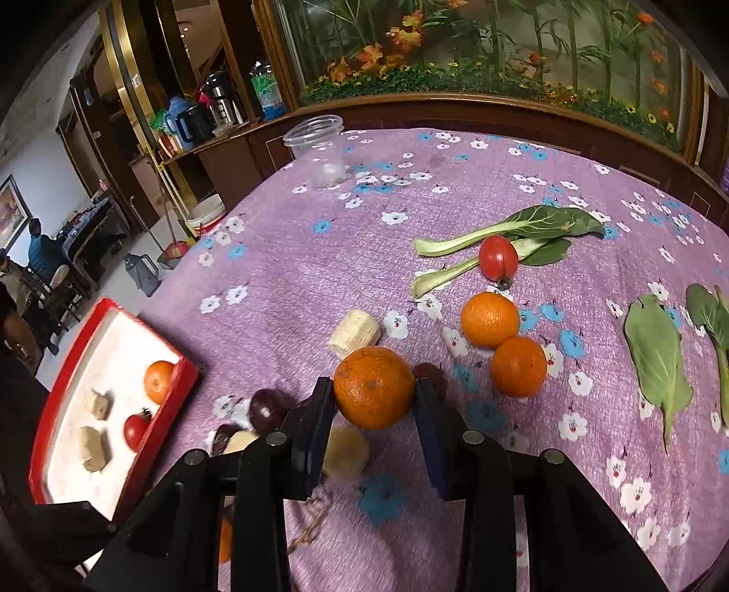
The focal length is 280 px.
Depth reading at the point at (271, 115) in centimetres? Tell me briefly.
Approximately 100.9 centimeters.

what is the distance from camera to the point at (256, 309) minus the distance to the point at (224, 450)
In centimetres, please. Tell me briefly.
by 8.3 centimeters

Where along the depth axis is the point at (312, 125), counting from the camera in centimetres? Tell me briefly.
About 29.9 centimeters.

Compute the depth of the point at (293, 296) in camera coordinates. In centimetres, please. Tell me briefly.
Close to 22.1 centimeters.

